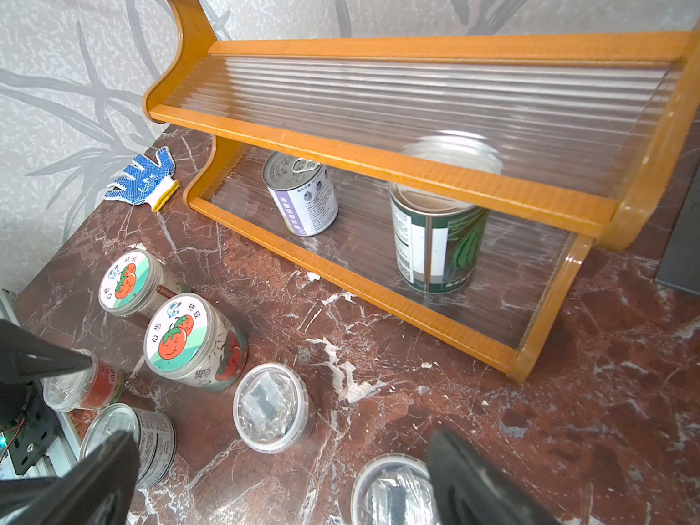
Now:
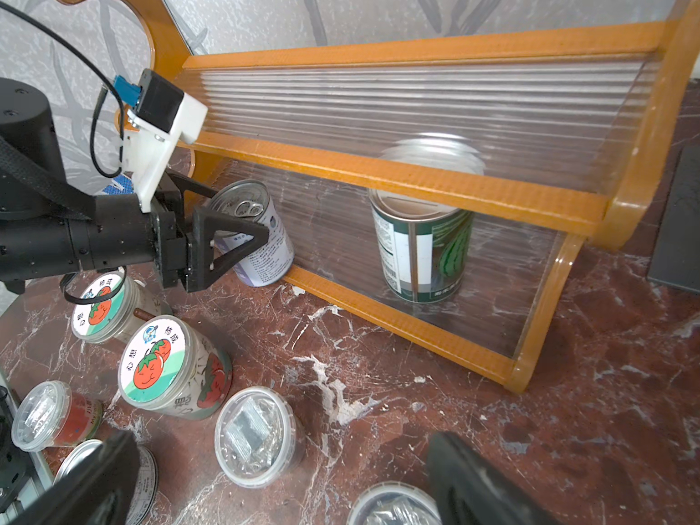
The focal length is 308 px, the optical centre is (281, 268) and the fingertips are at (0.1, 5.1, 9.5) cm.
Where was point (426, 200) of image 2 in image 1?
[443, 196]
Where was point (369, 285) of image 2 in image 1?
[382, 275]
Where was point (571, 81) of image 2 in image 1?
[593, 86]
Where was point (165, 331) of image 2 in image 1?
[188, 308]
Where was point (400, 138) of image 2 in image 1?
[421, 134]
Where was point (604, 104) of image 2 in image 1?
[624, 110]
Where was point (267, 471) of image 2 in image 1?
[281, 439]
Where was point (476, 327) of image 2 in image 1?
[484, 319]
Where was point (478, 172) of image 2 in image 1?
[496, 171]
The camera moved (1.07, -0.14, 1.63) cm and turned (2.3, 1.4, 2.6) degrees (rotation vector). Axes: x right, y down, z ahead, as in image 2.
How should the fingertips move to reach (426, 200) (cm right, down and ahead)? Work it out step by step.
Same point in image 1: (443, 196)
Lens distortion: small
Corrected for the turn = (443, 196) rotated by (-2.3, -1.4, -2.6) degrees = (429, 203)
Shift in x = 429 - 426 = 3 px, too small to triangulate
Depth by eye ≈ 21.0 cm
Right of the camera ≈ 9.9 cm
Down from the camera ≈ -4.3 cm
Offset = (right, down, depth) - fingertips = (9.9, -4.3, 21.0) - (0.1, 5.1, 9.5) = (9.8, -9.4, 11.5) cm
Between the fingers? no
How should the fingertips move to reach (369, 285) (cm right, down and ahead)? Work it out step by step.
Same point in image 1: (382, 275)
Lens distortion: small
Corrected for the turn = (382, 275) rotated by (-2.3, -1.4, -2.6) degrees = (374, 283)
Shift in x = 374 - 369 = 5 px, too small to triangulate
Depth by eye ≈ 34.1 cm
Right of the camera = (x - centre x) × depth / focal length = (369 - 281) × 34.1 / 308 = 9.7 cm
Down from the camera = (y - centre y) × depth / focal length = (285 - 268) × 34.1 / 308 = 1.9 cm
Offset = (right, down, depth) - fingertips = (9.7, 1.9, 34.1) - (0.1, 5.1, 9.5) = (9.6, -3.2, 24.6) cm
Between the fingers? no
